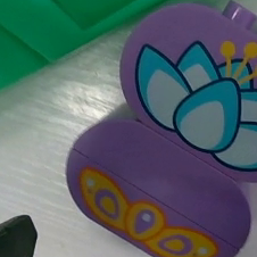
Estimate the camera's range to pixel (76,3).
1) 0.171 meters
2) 0.059 meters
3) 0.120 meters
4) 0.084 meters
3)
Pixel (213,171) or pixel (109,91): which one is farther away from the camera?
1) pixel (213,171)
2) pixel (109,91)
2)
Compared to pixel (172,107), how much farther from the lens is pixel (66,132)?
1) 0.023 meters
2) 0.048 meters
3) 0.033 meters
2)
Estimate how far pixel (149,125) lies from pixel (76,3) in the physical scene.
1) 0.039 meters
2) 0.025 meters
1)
camera to pixel (149,125) distance pls
1) 0.133 meters
2) 0.065 meters
3) 0.274 meters
4) 0.032 meters
1)
How far back from the lens is pixel (206,205)?
1) 0.134 meters
2) 0.243 meters
1)
